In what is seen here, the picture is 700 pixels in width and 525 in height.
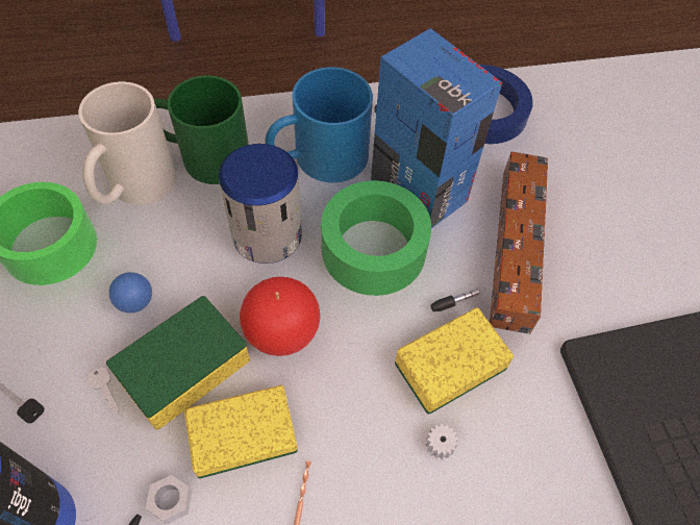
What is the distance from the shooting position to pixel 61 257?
2.171 feet

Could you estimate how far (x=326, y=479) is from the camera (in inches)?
23.19

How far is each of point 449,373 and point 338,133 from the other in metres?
0.270

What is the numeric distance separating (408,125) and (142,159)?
0.888 feet

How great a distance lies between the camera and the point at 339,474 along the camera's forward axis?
0.591 metres

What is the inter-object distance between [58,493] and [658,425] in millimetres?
523

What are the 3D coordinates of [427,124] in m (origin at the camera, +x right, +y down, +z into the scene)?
(0.072, -0.128, 0.614)

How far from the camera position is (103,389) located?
626 mm

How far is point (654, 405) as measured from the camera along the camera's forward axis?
0.618 m

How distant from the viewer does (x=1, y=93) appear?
5.446 ft

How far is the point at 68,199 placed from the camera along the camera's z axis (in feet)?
2.240

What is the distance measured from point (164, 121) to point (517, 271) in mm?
449

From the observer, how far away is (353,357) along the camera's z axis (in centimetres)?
65.0

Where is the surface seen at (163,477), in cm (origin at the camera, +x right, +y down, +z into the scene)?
(-16.2, 18.7, 58.8)

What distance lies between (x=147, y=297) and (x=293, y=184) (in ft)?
0.588

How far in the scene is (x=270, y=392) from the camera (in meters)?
0.604

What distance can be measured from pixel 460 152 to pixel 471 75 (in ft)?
0.249

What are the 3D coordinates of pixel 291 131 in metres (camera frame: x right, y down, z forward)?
(-0.070, -0.156, 0.801)
